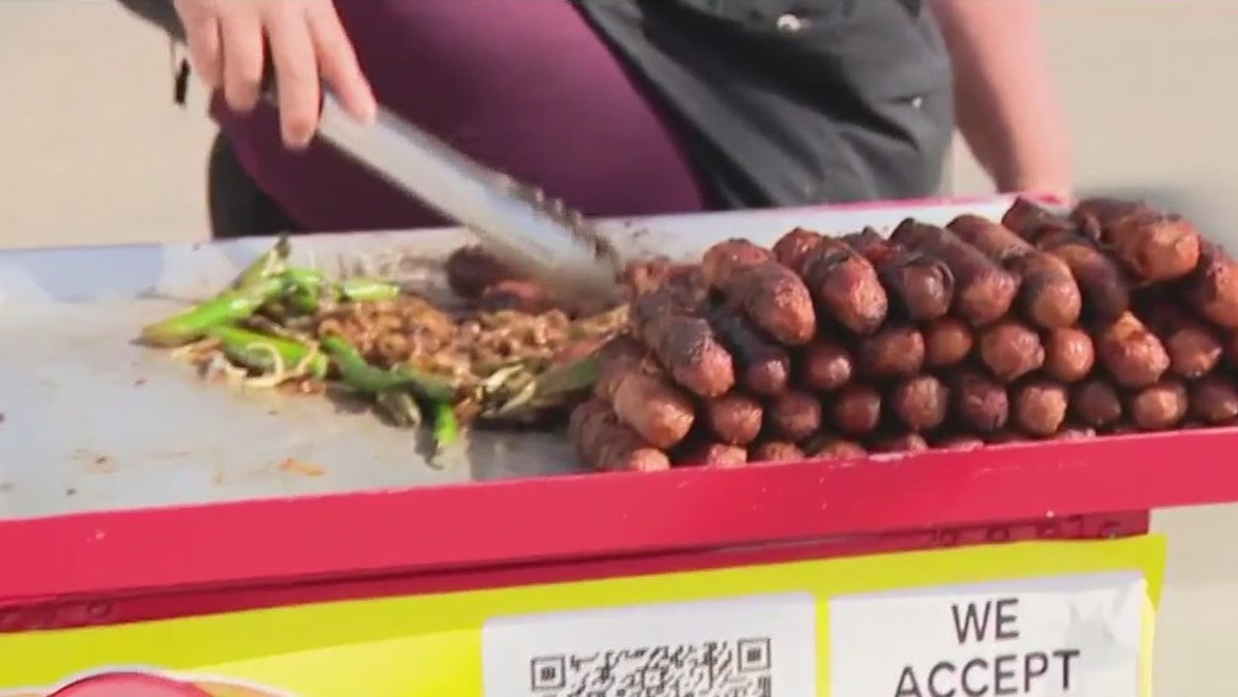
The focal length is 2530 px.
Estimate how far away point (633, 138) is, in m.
2.04
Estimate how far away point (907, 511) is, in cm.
147.3
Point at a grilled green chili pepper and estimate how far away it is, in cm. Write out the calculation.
Location: (212, 314)
Edges: (142, 341), (282, 285)
Apparent span = sqrt((282 - 142)**2 + (341 - 285)**2) = 151 px
True span ~ 10.6 cm
Distance = focal length * true span / apparent span = 2530 * 10.6 / 151 = 177.6 cm
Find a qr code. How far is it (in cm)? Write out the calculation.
Location: (658, 670)
Edges: (529, 678), (772, 665)
Apparent span = sqrt((772 - 529)**2 + (678 - 665)**2) = 243 px
True span ~ 14.4 cm
Distance = focal length * true span / apparent span = 2530 * 14.4 / 243 = 149.9 cm
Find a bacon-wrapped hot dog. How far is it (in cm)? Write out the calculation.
Location: (1031, 269)
Edges: (959, 216), (1078, 318)
Apparent span = sqrt((1078 - 959)**2 + (318 - 216)**2) = 157 px
True span ~ 9.3 cm
Distance = focal length * true span / apparent span = 2530 * 9.3 / 157 = 149.9 cm
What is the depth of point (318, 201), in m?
2.11
